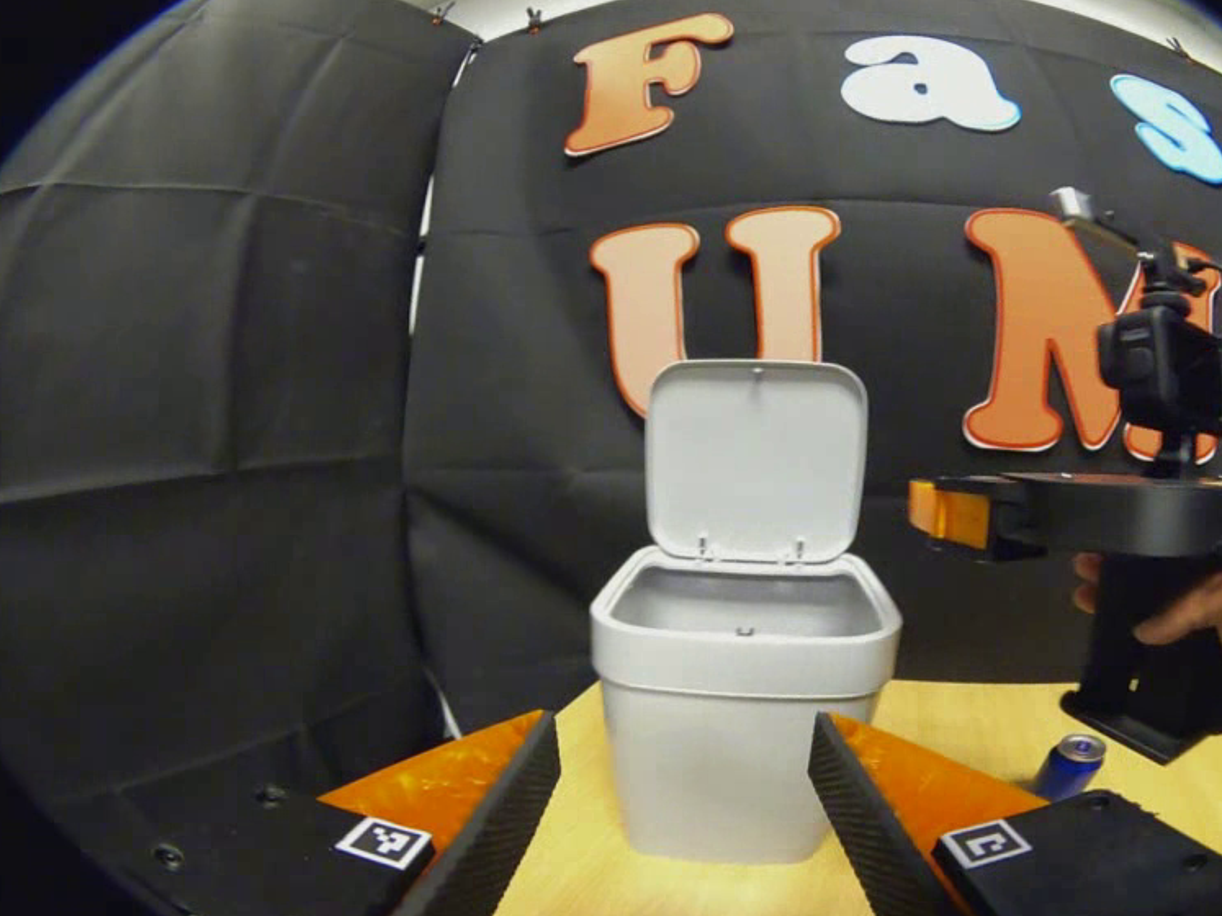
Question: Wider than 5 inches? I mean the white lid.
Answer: yes

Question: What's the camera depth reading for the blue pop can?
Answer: around 14 inches

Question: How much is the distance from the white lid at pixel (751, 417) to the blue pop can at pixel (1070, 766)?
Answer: around 23 inches

